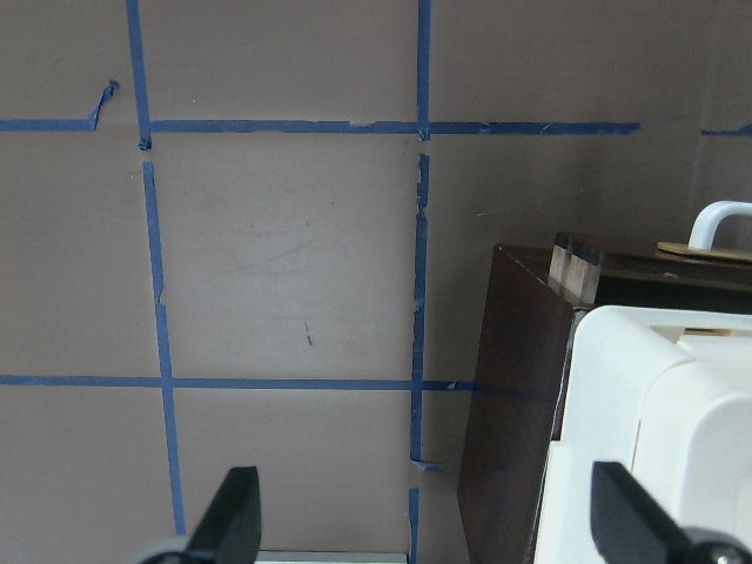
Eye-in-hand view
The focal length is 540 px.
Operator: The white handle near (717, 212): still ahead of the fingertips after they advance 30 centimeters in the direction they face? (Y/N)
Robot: N
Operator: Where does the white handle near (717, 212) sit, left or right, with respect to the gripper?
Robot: right
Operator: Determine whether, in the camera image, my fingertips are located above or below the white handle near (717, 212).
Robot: below
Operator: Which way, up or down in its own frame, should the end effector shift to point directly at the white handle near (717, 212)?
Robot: up
